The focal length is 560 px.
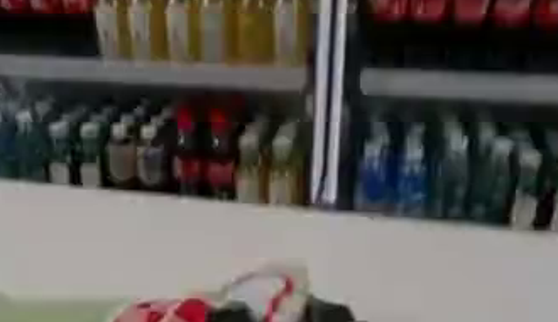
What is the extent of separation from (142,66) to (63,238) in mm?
810

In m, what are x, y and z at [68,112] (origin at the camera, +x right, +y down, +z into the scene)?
(-0.495, -0.112, 1.314)

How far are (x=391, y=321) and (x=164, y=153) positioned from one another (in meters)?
0.961

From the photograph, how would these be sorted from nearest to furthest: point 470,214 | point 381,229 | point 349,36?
point 381,229, point 349,36, point 470,214

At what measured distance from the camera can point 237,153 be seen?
3.913 feet

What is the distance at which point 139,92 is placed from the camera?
4.609ft

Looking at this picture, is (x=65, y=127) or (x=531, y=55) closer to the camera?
(x=531, y=55)

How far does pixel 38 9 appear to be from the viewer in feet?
3.758

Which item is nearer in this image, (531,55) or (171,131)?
(531,55)

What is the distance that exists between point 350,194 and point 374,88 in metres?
0.232

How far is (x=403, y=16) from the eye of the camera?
3.426ft

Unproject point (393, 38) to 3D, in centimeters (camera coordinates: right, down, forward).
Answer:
(21.3, -22.7, 107.0)

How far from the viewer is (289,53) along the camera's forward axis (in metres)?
1.089

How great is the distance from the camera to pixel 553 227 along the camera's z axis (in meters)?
1.102

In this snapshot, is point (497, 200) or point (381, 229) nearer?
point (381, 229)

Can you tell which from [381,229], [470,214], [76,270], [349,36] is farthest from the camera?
[470,214]

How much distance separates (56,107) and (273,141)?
54.1 centimetres

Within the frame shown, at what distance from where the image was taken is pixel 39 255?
346mm

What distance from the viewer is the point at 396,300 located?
1.015 ft

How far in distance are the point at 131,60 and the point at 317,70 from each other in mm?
403

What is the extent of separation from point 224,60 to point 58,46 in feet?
1.179

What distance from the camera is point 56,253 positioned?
0.348m

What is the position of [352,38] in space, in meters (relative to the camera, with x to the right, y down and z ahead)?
(0.129, -0.214, 1.008)
